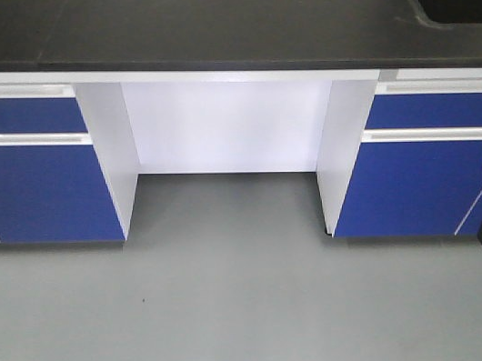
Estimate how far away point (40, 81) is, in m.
0.967
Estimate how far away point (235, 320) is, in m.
1.367
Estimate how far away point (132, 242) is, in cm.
154.2
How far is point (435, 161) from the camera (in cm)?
118.2
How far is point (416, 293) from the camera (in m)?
1.445
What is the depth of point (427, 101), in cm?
103.1
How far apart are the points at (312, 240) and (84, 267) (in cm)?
77.9
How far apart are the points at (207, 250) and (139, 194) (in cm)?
36.2
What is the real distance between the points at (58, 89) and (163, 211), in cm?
71.7
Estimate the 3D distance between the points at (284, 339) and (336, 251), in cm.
36.0
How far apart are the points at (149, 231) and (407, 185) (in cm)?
86.8
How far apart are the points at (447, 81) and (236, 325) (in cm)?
87.7
